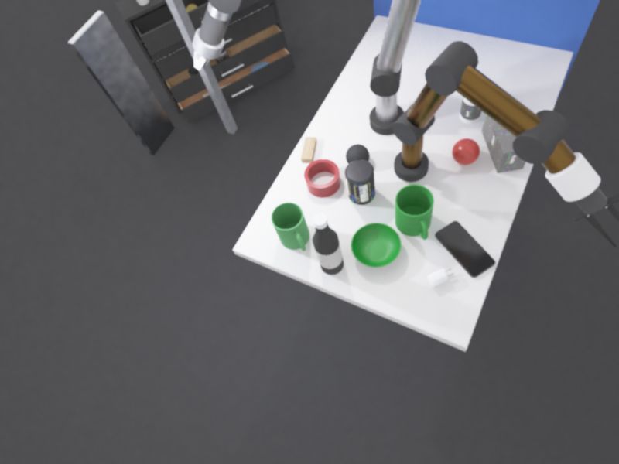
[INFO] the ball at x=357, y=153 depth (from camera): 1.25 m
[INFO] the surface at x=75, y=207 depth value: 2.63 m
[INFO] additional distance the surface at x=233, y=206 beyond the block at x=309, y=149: 1.13 m
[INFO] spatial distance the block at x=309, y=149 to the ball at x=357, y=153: 0.16 m
